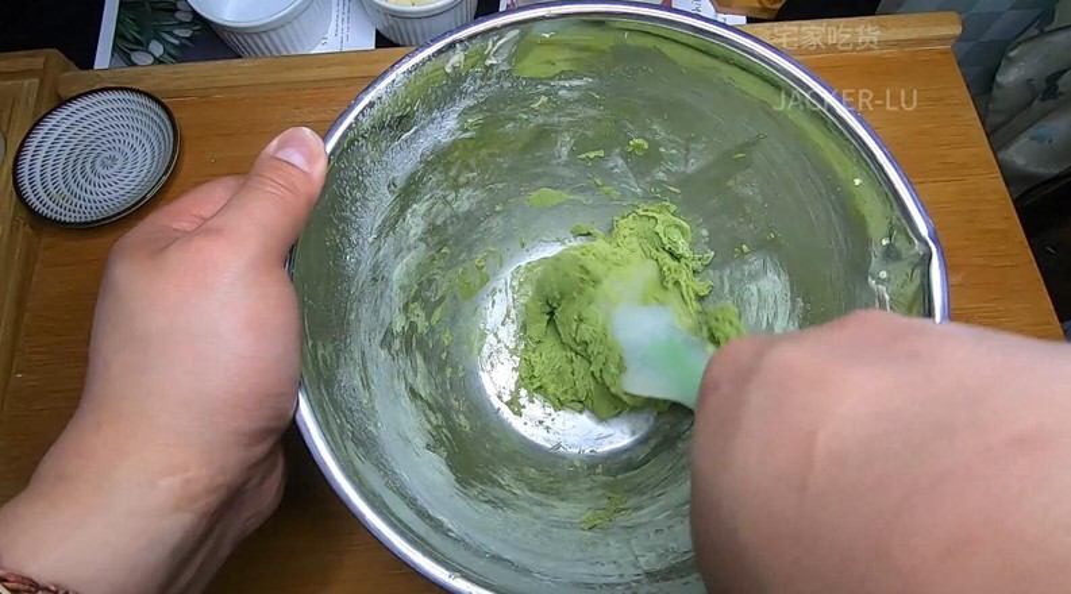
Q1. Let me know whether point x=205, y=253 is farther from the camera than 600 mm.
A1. No

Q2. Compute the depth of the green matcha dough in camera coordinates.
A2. About 418 mm

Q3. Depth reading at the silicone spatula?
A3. About 392 mm

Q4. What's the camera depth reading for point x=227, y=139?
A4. About 428 mm

